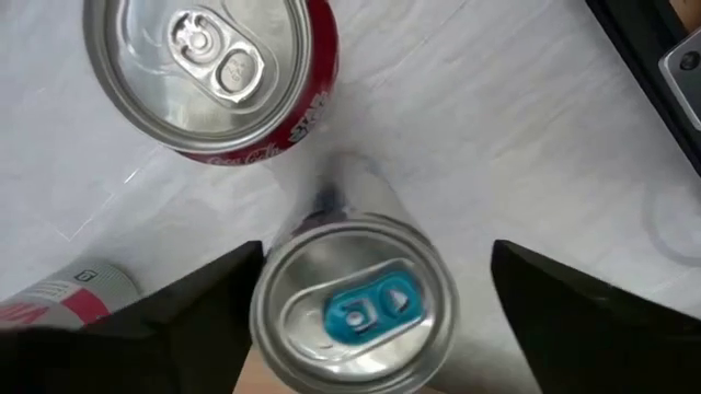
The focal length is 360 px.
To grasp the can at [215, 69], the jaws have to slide left.
